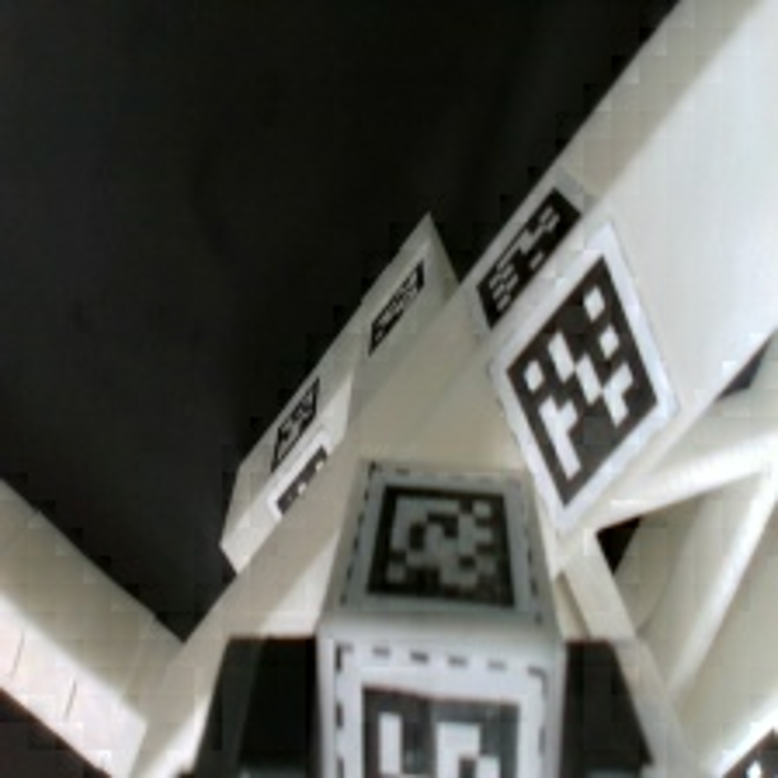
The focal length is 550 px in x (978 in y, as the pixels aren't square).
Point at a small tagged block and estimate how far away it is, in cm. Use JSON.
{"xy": [442, 651], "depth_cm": 6.7}
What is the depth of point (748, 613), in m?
0.126
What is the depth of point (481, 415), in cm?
10.5
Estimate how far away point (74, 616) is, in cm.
20.5
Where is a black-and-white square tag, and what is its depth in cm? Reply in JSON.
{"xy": [581, 387], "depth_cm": 10.4}
